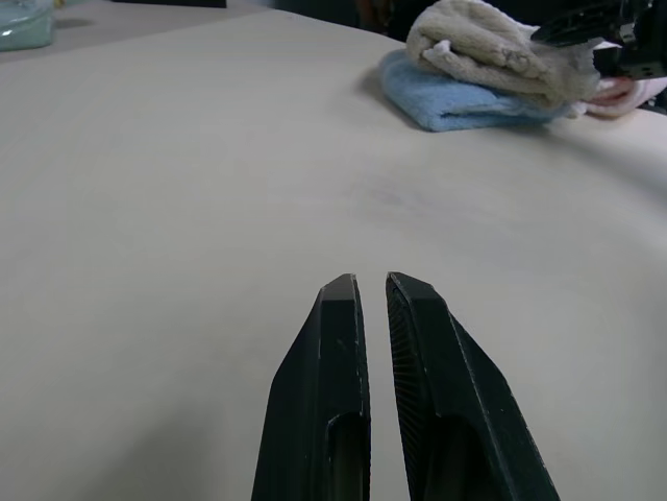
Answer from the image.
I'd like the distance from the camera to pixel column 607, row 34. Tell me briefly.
Looks like 0.315 metres.
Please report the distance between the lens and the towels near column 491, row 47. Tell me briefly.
Roughly 0.348 metres.
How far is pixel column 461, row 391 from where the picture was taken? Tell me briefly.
Pixel column 461, row 391 sits about 0.062 metres away.
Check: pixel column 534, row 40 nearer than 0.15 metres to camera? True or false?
False.
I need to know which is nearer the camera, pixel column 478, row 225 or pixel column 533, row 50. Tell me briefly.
Pixel column 478, row 225, by the look of it.
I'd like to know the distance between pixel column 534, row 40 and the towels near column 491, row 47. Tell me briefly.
Estimated: 0.043 metres.
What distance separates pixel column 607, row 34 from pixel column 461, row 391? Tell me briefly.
About 0.371 metres, straight-line.
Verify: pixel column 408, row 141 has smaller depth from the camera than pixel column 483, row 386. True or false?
False.
